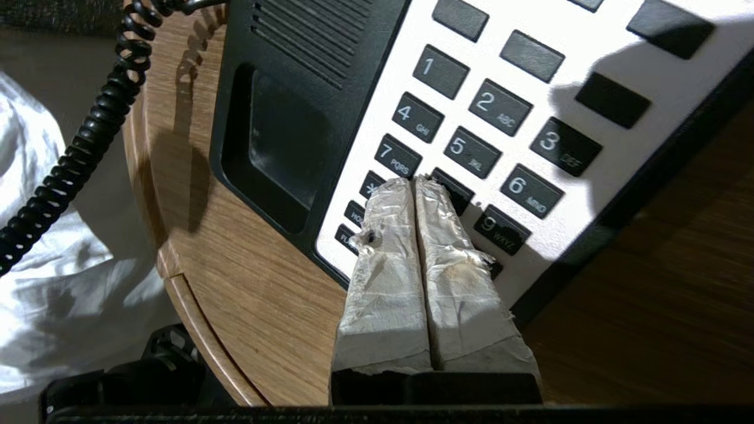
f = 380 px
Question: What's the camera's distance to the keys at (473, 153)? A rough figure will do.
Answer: 11 cm

